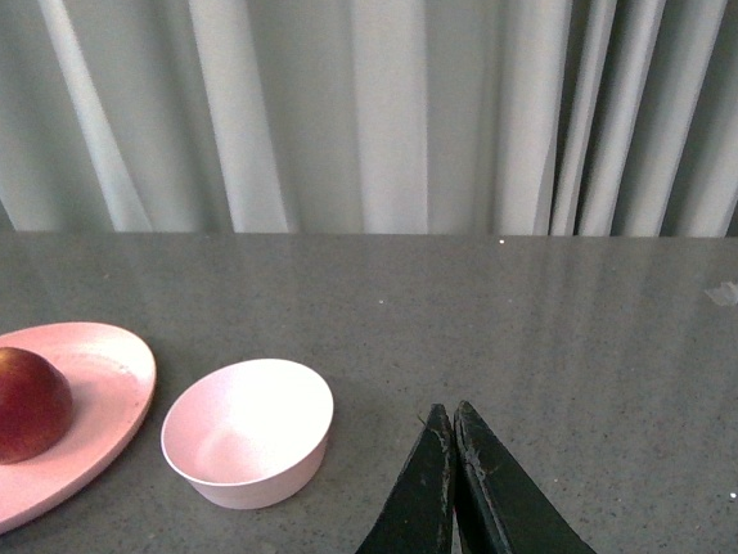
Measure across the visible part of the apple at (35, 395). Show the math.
Actual size ≈ 7.6 cm
Edges: (35, 455), (36, 354)
Apparent size = sqrt((36 - 35)^2 + (455 - 354)^2) = 101 px
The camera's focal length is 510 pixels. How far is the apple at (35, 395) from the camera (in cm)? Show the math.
Depth = focal length * actual size / apparent size = 510 * 7.6 / 101 = 38.4 cm
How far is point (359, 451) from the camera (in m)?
0.393
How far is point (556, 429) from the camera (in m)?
0.412
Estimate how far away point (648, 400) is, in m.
0.441
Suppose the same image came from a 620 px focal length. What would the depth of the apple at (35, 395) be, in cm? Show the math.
Depth = focal length * actual size / apparent size = 620 * 7.6 / 101 = 46.7 cm
